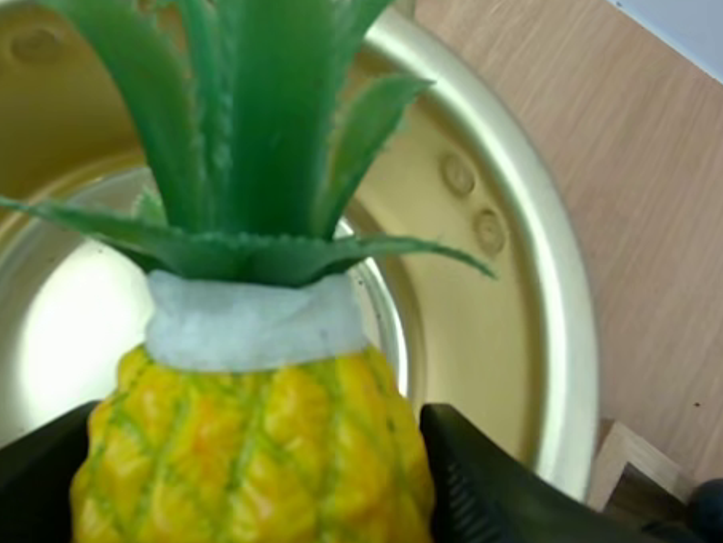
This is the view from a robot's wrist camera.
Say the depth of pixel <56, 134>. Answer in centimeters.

Roughly 15.8cm

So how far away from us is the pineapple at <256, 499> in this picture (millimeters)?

Roughly 73mm

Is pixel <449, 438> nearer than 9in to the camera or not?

Yes

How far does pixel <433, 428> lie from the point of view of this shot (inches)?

Roughly 4.1in

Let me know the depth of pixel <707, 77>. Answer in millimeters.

Roughly 246mm

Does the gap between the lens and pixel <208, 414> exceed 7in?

No

